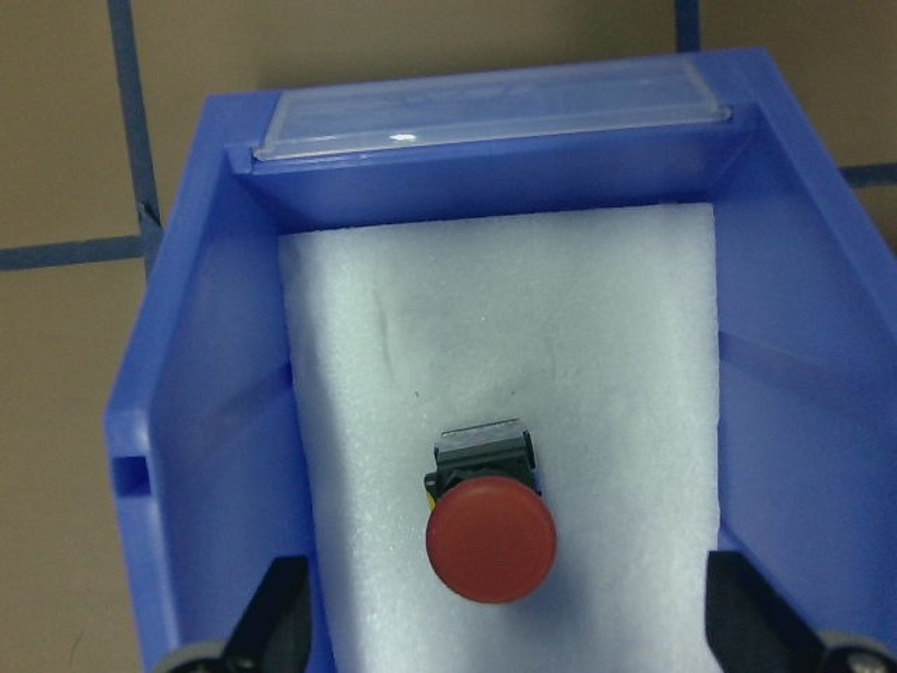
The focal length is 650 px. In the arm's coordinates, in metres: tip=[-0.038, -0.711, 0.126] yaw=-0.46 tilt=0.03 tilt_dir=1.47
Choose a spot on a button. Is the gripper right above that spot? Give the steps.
Button: pixel (491, 537)
Going straight down, the gripper lands at: (497, 529)
Gap right in the image ≈ -0.002 m
Gap up in the image ≈ -0.002 m
Image right, in the arm's axes = (cos(yaw), sin(yaw)) = (cos(-0.46), sin(-0.46)) = (0.896, -0.444)
Image up, in the arm's axes = (-sin(yaw), cos(yaw)) = (0.444, 0.896)
Move = gap right × image right + gap up × image up = -0.002 × (0.896, -0.444) + (-0.002) × (0.444, 0.896) = (-0.003, -0.001) m
Goal = tip + move = (-0.038, -0.711) + (-0.003, -0.001) = (-0.041, -0.712) m
Distance to move = √((-0.003)² + (-0.001)²) = 0.003 m
Lined up (within 0.02 m)? 0.003 < 0.02, so yes
